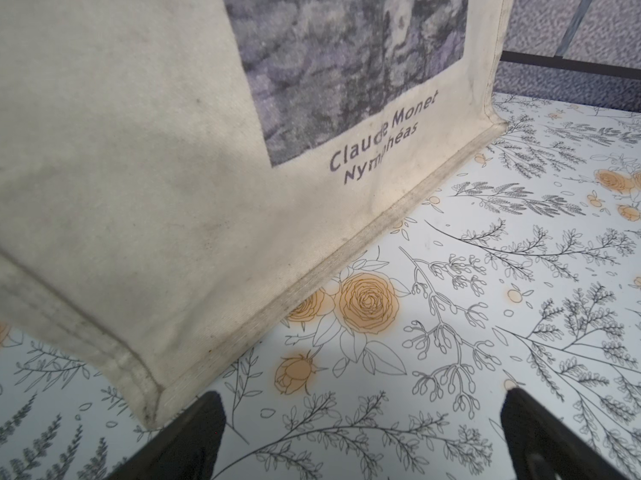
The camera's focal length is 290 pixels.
Camera distance of the floral table covering at (x=567, y=295) in millimeters? Digits only.
169
Guess how far the beige tote bag at (x=123, y=184) is from the lens. In millimeters, please. Digits only.
99
For this image, determine the depth of the spot at pixel (x=543, y=287). In millimeters, please. Digits only.
174
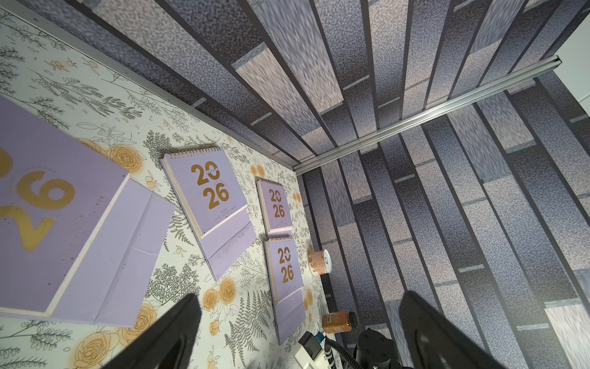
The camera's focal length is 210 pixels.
Camera distance of the amber bottle at (x=338, y=319) in millimeters? Digits only.
668
Guess how far the spot at pixel (x=448, y=91) is from the lens. In millimeters, please. Digits only.
717
For this image, determine the depth of the spot at pixel (x=136, y=168). In millimeters, please. Digits only.
293
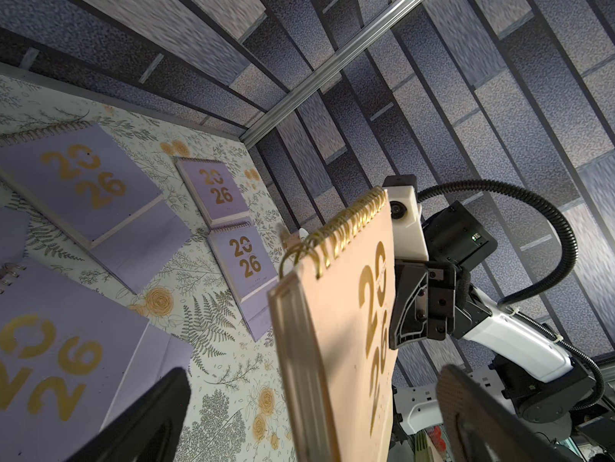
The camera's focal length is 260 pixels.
Camera distance of the spot at pixel (x=517, y=289) in millimeters? Digits only.
693
Guess how far the spot at pixel (x=543, y=233) is from the lens. In millimeters, please. Digits only.
658
For this image, determine the depth of the spot at pixel (x=437, y=432). In millimeters, please. Digits only.
83
